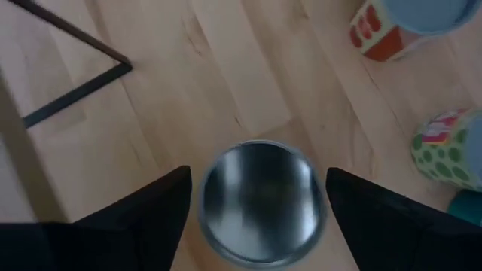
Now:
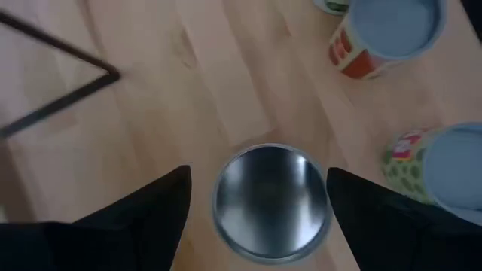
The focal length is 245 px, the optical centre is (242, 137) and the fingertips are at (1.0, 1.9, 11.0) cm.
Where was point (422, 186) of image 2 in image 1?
[464, 169]
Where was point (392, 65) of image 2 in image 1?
[421, 43]
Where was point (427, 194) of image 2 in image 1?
[470, 177]
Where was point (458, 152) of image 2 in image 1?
out of view
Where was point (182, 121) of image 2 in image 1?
[195, 113]
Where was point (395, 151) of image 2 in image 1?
[428, 135]
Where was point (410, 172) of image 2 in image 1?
[447, 155]
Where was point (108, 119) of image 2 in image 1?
[119, 113]
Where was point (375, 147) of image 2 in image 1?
[402, 131]
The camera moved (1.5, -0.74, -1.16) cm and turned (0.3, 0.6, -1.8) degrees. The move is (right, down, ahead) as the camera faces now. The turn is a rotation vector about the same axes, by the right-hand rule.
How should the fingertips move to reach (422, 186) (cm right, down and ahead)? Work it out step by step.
Same point in image 1: (464, 169)
Lens distortion: small
With the camera's turn undone = (464, 169) rotated by (-0.3, -0.6, 1.8) degrees = (458, 177)
Disparity in x = 458 - 422 = 36 px
Pixels from centre = 458 - 242 = 216 px
Depth = (focal length * move right - pixels from centre * move ahead) / disparity = (245 * 1.5 - 216 * (-1.16)) / 36 = (367.5 - (-250.56)) / 36 = 618.06 / 36 = 17.2 cm
Right of the camera ~ 12.9 cm
Down from the camera ~ 3.5 cm
From the fingertips = (right, down, depth) - fingertips = (12.9, 3.5, 17.2) - (1.0, 1.9, 11.0) = (11.9, 1.6, 6.2) cm
Would closing now pinch that exact spot? no
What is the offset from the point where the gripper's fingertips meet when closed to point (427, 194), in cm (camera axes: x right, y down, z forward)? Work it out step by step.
Same point in image 1: (470, 177)
Lens distortion: small
With the camera's turn undone = (470, 177) rotated by (-0.3, -0.6, 1.8) degrees = (464, 185)
Disparity in x = 464 - 427 = 37 px
Pixels from centre = 464 - 242 = 222 px
Depth = (focal length * move right - pixels from centre * move ahead) / disparity = (245 * 1.5 - 222 * (-1.16)) / 37 = (367.5 - (-257.52)) / 37 = 625.02 / 37 = 16.9 cm
Right of the camera ~ 13.0 cm
Down from the camera ~ 4.0 cm
From the fingertips = (right, down, depth) - fingertips = (13.0, 4.0, 16.9) - (1.0, 1.9, 11.0) = (12.0, 2.1, 5.9) cm
Would closing now pinch that exact spot? no
